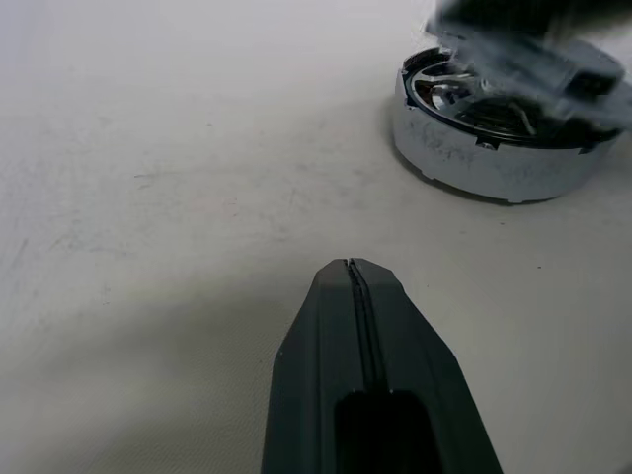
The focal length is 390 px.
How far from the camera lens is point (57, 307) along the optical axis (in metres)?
0.122

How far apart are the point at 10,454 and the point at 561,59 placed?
0.643 feet

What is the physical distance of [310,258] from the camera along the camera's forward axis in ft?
0.455

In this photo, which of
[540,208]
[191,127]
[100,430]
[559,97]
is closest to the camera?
[100,430]

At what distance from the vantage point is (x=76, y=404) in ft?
0.335

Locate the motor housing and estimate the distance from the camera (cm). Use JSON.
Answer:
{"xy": [499, 139], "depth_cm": 13.5}

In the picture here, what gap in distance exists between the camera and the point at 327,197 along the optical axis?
0.160 metres

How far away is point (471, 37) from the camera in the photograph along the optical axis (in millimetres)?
128

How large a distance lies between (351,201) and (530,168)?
6.8 cm

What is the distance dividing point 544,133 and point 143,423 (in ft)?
0.511

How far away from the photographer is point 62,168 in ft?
0.558

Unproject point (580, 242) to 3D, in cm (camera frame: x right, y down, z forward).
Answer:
(10.0, 0.2, 14.6)

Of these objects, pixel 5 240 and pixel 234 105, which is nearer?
pixel 5 240

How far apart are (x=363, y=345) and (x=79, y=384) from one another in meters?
0.087

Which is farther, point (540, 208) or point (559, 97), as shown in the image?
point (540, 208)

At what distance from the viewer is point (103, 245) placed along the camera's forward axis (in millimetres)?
141

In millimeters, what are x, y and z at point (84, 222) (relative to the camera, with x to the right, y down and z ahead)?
(-90, -6, 148)

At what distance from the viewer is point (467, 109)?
0.154 m
